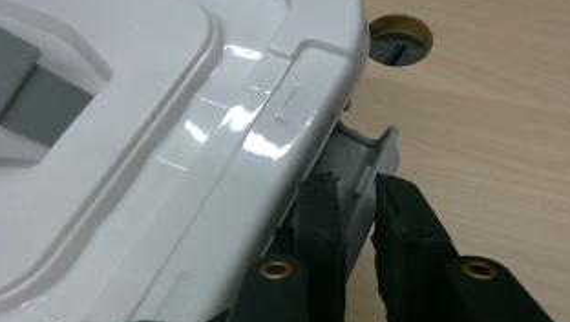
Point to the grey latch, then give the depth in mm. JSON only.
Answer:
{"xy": [368, 156], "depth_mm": 133}

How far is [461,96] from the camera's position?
0.248 meters

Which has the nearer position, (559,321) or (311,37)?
(311,37)

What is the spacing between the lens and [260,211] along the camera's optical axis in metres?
0.092

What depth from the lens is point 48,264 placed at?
10.0 cm

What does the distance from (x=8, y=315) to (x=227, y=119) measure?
0.071 metres

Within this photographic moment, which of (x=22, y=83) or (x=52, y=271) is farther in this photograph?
(x=22, y=83)

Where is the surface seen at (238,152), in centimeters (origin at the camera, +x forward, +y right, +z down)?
(10.0, -1.1, -0.2)

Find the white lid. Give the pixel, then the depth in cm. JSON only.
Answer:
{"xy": [119, 99], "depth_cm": 12.8}

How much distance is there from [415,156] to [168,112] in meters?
0.158

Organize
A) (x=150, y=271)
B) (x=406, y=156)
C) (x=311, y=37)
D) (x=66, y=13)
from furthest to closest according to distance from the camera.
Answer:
(x=406, y=156) → (x=66, y=13) → (x=311, y=37) → (x=150, y=271)

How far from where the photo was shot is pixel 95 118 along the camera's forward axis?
0.412 feet

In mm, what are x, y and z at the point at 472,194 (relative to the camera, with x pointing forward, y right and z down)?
(215, 106, 19)

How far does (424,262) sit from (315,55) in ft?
0.221

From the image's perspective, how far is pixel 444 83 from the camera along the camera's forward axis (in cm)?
25.5

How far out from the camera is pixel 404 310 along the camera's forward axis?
0.074 meters

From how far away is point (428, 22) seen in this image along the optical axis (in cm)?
28.2

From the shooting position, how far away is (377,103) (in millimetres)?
255

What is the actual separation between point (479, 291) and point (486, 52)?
245 mm
